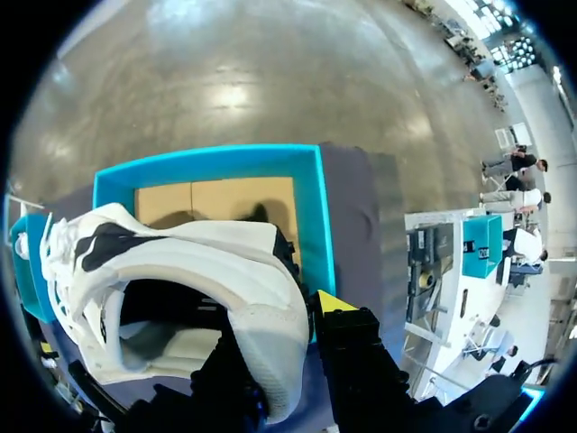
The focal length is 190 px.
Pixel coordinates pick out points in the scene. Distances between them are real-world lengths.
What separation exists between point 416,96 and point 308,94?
5.226 ft

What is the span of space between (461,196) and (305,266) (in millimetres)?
2659

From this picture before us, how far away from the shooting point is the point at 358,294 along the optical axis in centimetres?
43.5

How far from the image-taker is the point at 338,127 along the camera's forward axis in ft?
4.320

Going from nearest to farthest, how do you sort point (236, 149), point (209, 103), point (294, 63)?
point (236, 149) < point (209, 103) < point (294, 63)

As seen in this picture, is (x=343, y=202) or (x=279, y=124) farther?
(x=279, y=124)

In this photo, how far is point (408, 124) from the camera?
1.582 m

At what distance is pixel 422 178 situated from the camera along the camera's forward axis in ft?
5.206

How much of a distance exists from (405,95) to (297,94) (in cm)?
140.7

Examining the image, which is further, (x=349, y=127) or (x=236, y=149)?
(x=349, y=127)

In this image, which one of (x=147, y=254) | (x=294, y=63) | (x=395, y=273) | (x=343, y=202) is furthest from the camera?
(x=294, y=63)

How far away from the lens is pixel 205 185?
33.6cm

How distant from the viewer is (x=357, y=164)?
0.445 m

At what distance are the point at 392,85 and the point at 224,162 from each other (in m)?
2.286

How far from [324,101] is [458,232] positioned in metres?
1.313

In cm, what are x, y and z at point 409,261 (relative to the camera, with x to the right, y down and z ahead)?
(68.2, 24.7, 103.8)

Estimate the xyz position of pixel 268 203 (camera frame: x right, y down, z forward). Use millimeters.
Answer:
(-66, -37, 374)

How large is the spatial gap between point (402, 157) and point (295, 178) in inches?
61.70

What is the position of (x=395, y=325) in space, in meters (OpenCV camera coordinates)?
(0.298, 0.327, 0.483)

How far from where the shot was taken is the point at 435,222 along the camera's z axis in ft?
2.785

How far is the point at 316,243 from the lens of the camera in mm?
297

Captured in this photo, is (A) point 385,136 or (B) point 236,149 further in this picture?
(A) point 385,136

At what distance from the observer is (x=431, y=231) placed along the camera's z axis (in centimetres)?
90.3
